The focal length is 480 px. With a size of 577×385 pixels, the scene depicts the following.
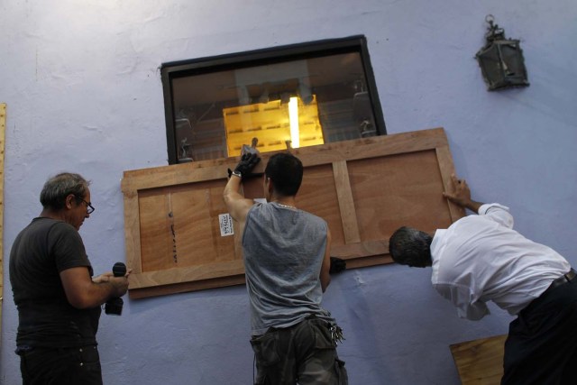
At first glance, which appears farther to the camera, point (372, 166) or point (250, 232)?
point (372, 166)

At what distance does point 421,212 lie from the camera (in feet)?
9.95

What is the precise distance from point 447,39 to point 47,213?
109 inches

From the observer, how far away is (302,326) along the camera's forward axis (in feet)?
7.11

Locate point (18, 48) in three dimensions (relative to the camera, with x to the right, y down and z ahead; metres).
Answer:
(-1.94, -1.04, 3.48)

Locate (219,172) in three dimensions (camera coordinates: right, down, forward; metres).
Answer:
(-0.44, -0.13, 3.09)

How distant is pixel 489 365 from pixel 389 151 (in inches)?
54.1

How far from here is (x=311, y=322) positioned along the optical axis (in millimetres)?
2195

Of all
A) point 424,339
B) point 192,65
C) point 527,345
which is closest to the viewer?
point 527,345

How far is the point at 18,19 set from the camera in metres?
3.54

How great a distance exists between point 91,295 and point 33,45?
87.6 inches

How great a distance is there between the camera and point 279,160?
2.51 meters

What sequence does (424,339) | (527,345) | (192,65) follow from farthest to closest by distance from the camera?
(192,65) > (424,339) > (527,345)

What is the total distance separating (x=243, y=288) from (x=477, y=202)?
5.01ft

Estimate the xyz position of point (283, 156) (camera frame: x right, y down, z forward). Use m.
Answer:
(-0.03, -0.19, 2.53)

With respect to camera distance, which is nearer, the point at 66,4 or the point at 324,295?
the point at 324,295

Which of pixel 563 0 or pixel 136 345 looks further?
pixel 563 0

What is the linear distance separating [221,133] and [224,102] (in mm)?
250

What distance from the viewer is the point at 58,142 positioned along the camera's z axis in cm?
326

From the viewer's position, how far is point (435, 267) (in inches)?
94.7

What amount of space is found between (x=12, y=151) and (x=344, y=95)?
231cm

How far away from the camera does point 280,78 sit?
3469 mm

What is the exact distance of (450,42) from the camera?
3.38m
